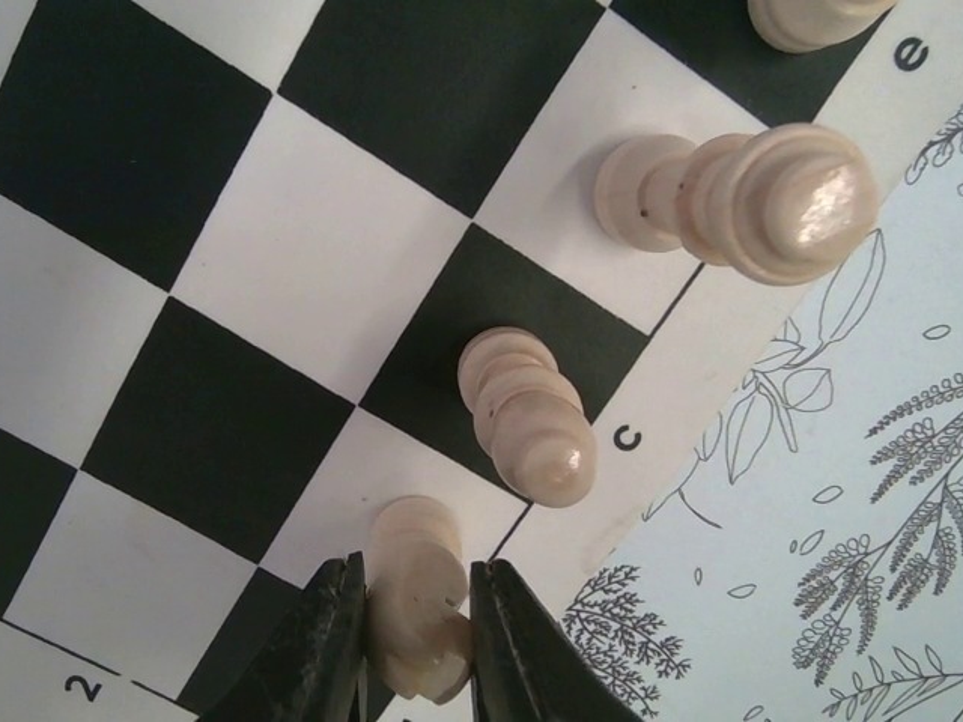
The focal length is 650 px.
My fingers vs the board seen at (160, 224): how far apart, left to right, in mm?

42 mm left

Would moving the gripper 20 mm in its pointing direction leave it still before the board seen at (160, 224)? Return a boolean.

true

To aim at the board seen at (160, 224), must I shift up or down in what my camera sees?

up

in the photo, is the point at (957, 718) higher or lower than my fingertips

lower

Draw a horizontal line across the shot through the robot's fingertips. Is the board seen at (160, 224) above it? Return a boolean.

true

